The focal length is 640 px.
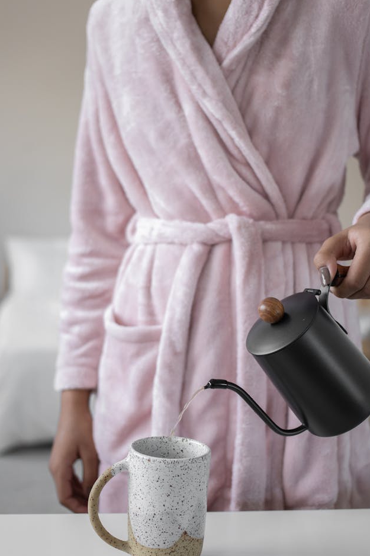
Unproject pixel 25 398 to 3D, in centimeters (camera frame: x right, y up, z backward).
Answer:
(-63, -48, -253)

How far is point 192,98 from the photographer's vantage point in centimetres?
79

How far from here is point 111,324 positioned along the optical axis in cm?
85

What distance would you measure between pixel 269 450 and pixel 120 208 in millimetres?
400

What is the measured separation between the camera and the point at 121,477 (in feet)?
2.89

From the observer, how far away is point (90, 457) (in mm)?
907

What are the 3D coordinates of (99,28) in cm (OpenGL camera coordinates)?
(-12, 34, -88)

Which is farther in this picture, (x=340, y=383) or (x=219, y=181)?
(x=219, y=181)

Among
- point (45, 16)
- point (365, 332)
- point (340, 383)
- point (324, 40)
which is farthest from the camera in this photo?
point (45, 16)

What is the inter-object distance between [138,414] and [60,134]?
2635 mm

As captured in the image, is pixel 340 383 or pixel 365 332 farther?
pixel 365 332

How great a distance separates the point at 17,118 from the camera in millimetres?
3167

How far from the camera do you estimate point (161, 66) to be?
2.65ft

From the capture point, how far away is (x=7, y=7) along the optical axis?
296 cm

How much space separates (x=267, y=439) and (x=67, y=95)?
272cm

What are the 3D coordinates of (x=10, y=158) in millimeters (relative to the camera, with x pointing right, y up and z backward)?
(-885, 604, -3226)

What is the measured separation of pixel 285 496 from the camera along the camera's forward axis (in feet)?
2.62

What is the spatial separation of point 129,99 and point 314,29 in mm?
246

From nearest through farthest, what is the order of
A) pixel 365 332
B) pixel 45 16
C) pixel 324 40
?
pixel 324 40
pixel 365 332
pixel 45 16

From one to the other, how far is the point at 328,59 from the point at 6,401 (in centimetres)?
207

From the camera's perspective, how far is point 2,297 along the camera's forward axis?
3.29m

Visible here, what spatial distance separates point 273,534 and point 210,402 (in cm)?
19
